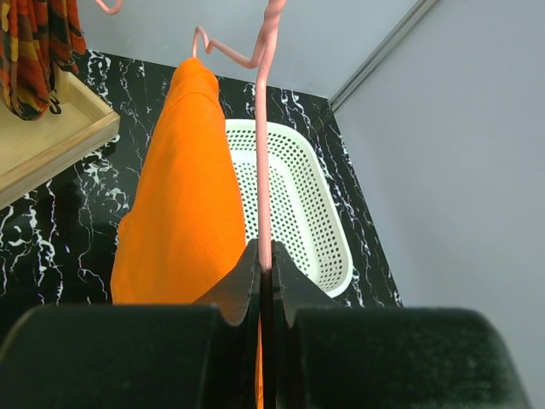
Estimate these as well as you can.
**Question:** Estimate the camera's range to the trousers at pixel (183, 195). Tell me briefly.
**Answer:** Estimated at 22.7 centimetres.

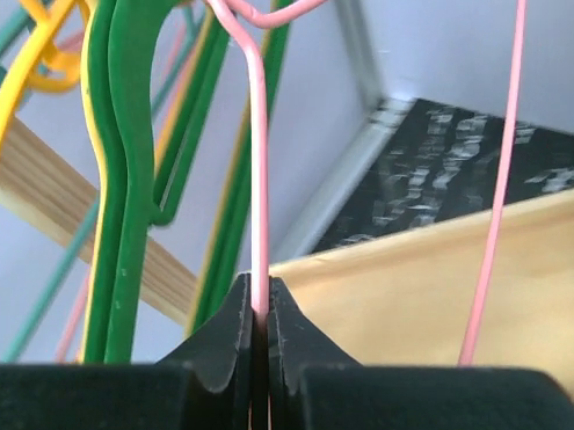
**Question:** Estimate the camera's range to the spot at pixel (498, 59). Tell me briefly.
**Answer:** Estimated at 60.3 centimetres.

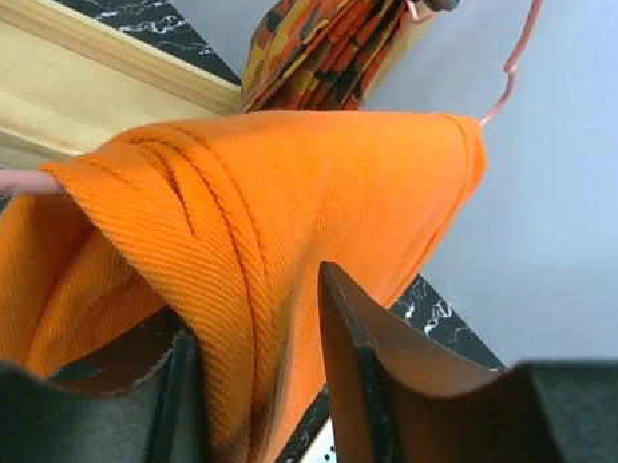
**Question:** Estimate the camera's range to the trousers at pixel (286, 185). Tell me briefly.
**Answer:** Estimated at 14.0 centimetres.

